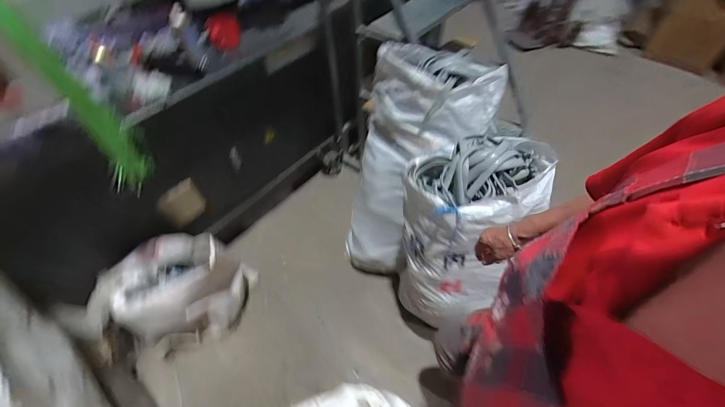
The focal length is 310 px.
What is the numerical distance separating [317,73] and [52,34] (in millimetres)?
1231

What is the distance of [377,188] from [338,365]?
720 mm

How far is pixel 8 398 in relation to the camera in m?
0.55

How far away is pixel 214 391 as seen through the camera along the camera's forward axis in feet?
3.62

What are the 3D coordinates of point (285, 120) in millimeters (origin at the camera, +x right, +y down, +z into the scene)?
(-388, -419, 1571)

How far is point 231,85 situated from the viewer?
3.953 feet

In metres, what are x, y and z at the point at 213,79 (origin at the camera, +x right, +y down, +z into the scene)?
(-0.526, -0.439, 1.110)

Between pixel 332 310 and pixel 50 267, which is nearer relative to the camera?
pixel 50 267

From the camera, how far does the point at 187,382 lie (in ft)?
3.61

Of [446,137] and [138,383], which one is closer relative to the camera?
[446,137]

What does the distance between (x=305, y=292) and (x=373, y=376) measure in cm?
47.3

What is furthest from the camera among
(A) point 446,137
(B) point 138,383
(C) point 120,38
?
(C) point 120,38

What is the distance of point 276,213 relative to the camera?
1654mm

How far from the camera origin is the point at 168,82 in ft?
3.36

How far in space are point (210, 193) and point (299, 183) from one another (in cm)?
48.3

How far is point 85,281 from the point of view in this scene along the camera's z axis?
1.09 meters

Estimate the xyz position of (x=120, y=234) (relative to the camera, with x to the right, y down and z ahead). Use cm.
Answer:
(-90.0, 11.7, 116.7)

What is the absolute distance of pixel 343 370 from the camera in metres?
1.23

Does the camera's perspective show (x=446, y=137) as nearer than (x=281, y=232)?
Yes

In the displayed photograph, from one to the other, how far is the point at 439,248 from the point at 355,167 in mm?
1160

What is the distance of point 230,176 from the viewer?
1481 mm

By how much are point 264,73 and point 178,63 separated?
1.018 ft

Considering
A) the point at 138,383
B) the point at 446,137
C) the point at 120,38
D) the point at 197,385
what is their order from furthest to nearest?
the point at 120,38 → the point at 138,383 → the point at 197,385 → the point at 446,137
